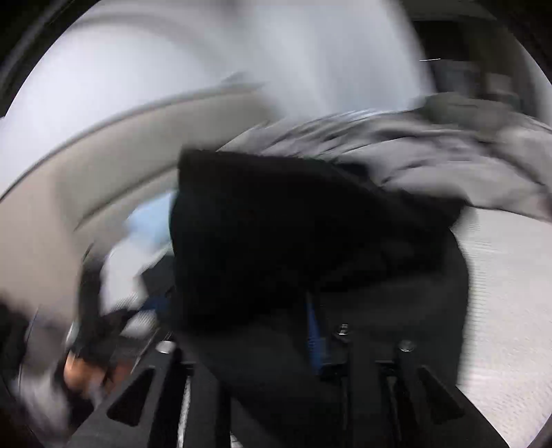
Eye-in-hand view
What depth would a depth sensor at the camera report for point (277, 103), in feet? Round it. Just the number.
7
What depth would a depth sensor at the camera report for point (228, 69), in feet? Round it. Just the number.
6
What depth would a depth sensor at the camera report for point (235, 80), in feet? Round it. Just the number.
6
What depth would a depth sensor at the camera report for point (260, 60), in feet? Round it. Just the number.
6
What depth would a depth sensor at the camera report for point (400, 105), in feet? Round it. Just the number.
4
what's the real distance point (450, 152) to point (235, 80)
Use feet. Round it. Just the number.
7
